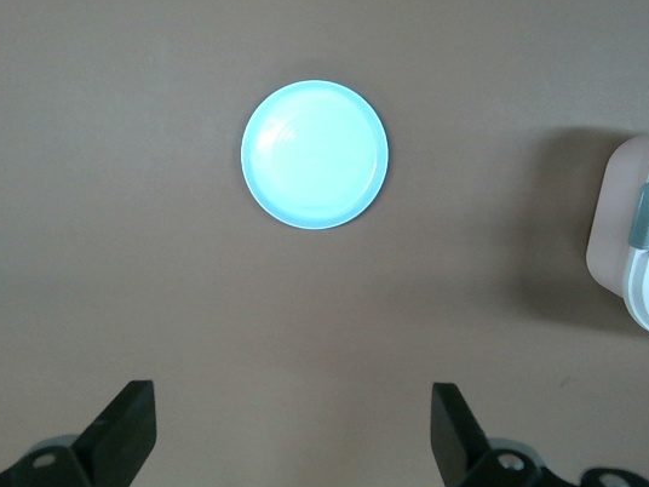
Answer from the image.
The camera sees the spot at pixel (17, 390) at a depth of 68.2 cm.
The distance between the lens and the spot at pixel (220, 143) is 61.0 cm.
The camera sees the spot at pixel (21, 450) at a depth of 69.8 cm.
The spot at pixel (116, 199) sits 62.8 cm from the camera.
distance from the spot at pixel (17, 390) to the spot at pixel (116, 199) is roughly 32.6 cm
